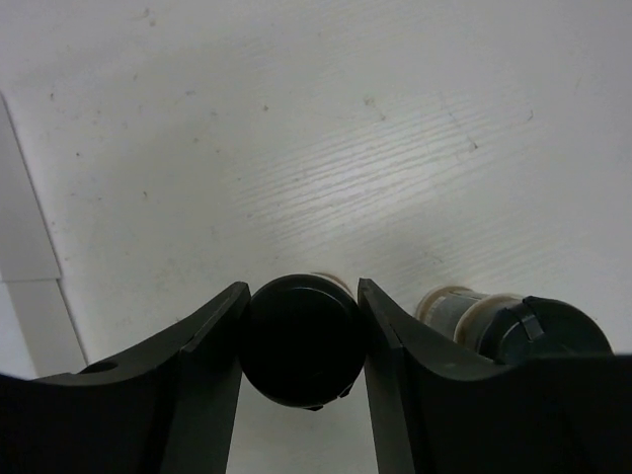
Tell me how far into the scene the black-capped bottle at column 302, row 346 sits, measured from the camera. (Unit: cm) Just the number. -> 12.0
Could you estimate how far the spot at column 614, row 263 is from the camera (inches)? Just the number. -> 8.8
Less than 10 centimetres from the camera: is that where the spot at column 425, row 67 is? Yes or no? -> No.
